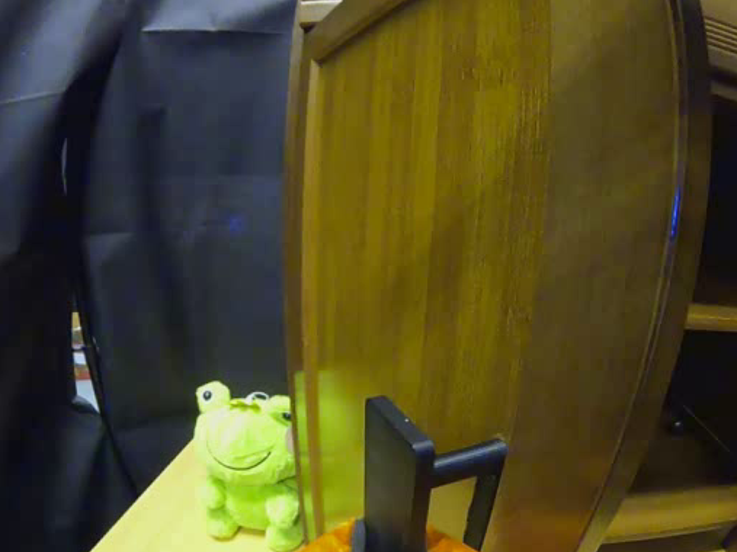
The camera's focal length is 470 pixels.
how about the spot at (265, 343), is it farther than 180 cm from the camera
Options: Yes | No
No
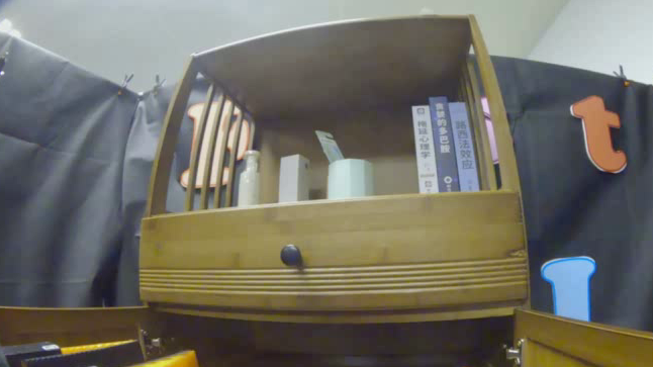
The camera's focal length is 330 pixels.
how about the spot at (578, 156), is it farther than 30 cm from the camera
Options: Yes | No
Yes
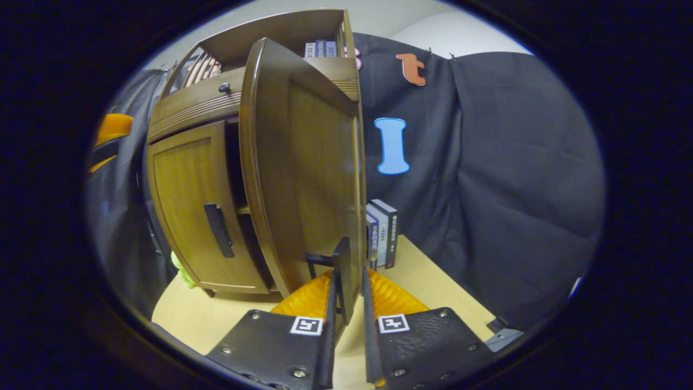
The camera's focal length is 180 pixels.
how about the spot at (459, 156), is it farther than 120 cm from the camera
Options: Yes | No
No
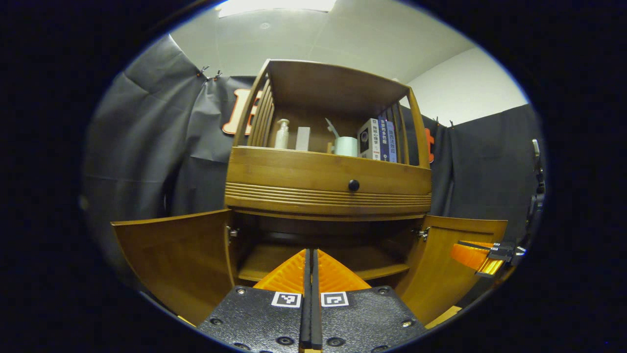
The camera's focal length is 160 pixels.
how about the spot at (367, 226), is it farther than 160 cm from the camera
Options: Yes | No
No
